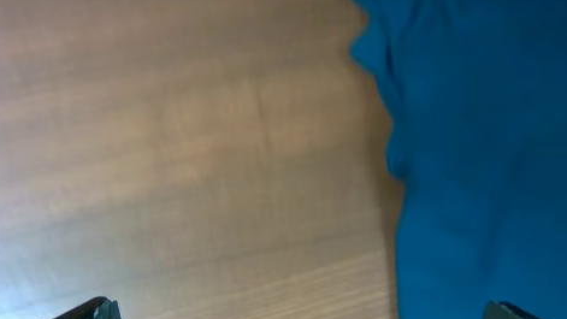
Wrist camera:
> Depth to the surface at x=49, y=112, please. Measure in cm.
About 41.7 cm from the camera.
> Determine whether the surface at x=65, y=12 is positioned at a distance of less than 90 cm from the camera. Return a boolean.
True
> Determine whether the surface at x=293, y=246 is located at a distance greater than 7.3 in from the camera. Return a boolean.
True
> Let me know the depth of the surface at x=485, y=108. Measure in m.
0.382 m.
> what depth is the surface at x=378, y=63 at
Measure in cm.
Approximately 40.1 cm.
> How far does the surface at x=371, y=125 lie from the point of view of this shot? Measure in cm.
Estimated at 39.6 cm.
